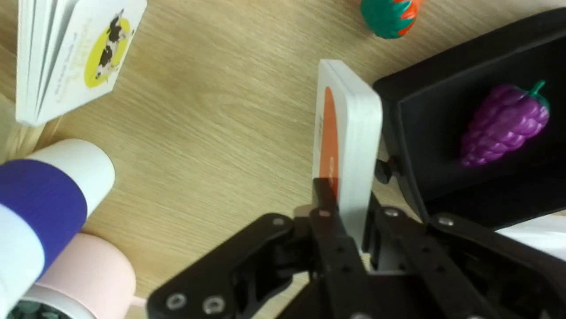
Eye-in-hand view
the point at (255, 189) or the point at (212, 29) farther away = point at (255, 189)
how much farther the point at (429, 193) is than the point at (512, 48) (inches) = 4.5
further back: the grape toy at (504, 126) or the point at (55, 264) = point at (55, 264)
